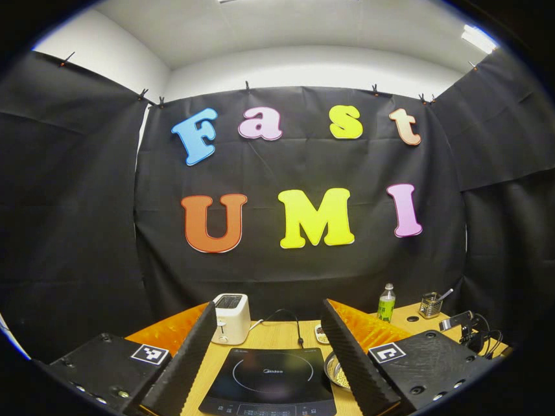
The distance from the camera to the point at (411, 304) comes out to 75.8 cm.
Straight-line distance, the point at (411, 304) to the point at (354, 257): 43.7 cm.
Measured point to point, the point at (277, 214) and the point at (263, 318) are 53.8 cm apart.
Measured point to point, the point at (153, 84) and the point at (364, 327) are 215.5 cm apart.
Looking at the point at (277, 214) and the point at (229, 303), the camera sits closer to the point at (229, 303).
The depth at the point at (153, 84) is 130.0 cm.
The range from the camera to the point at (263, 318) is 80.8 cm.
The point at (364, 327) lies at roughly 9.5 cm from the camera.
